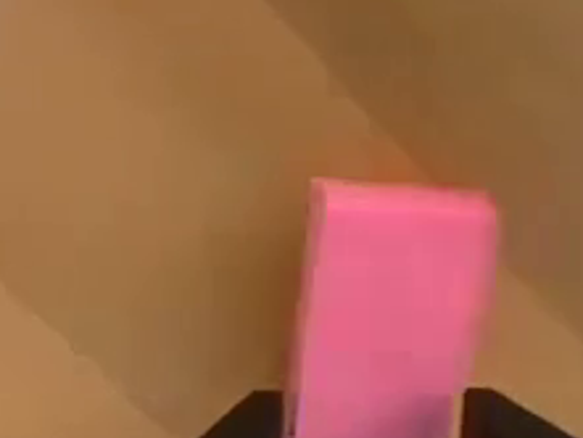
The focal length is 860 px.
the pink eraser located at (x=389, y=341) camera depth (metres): 0.103
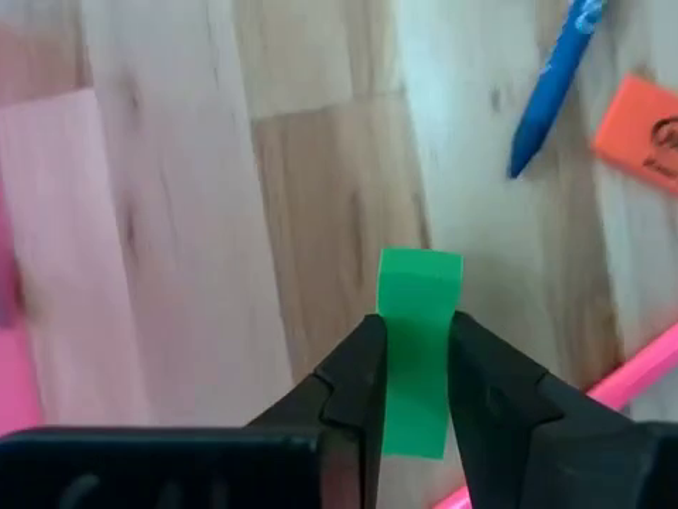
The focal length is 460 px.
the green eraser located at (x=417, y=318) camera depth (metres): 0.097
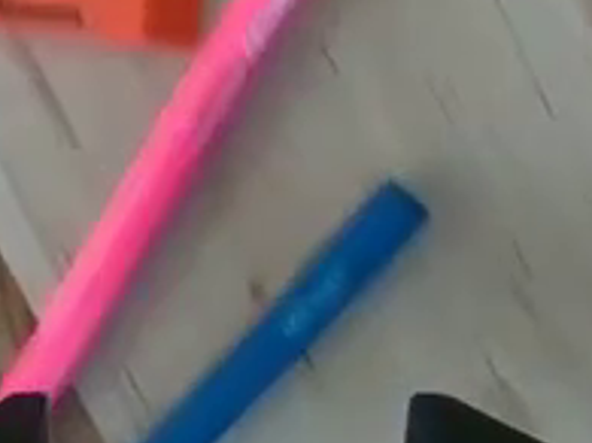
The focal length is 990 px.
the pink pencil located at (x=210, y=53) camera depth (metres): 0.133
